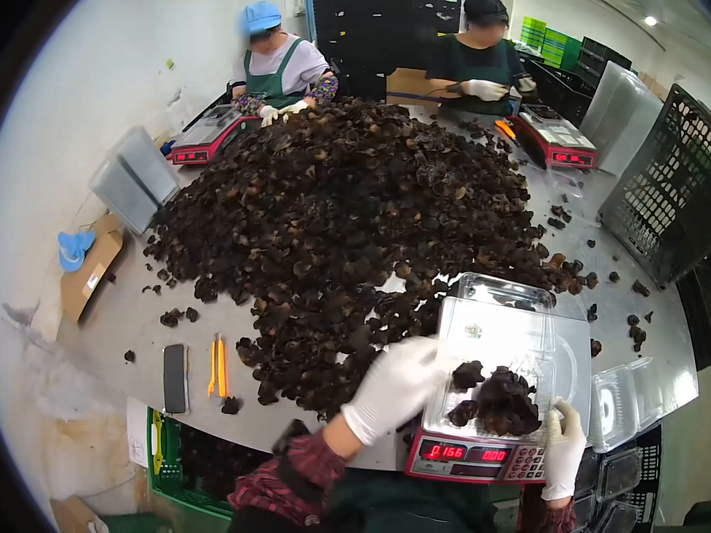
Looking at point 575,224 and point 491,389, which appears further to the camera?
point 575,224

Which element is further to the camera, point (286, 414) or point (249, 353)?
point (249, 353)

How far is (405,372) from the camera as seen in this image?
0.901 feet

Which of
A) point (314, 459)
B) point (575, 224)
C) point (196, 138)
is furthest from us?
point (196, 138)

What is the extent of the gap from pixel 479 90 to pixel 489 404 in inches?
38.70

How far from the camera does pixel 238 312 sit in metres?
0.583

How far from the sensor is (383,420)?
26.6 cm

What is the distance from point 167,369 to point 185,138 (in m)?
0.961

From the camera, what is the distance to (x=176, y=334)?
1.866ft

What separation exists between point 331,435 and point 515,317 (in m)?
0.343

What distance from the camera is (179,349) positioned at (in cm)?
52.0

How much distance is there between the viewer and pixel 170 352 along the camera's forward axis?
0.520 meters

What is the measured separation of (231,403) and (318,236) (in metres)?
0.411

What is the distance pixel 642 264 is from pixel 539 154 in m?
0.575

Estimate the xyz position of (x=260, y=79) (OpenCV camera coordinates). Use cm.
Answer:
(-52.4, -96.3, 111.1)

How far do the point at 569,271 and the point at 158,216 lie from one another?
4.411 feet

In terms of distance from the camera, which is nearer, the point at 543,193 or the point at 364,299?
the point at 364,299

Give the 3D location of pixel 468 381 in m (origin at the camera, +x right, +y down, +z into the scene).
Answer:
(0.152, 0.158, 0.327)

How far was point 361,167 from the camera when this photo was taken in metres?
0.596

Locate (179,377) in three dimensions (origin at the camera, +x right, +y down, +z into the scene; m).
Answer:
(-0.408, 0.239, 0.487)

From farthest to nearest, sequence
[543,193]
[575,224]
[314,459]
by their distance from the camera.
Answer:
1. [543,193]
2. [575,224]
3. [314,459]

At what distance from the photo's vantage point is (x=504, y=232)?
583mm

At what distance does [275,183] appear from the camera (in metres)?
0.612
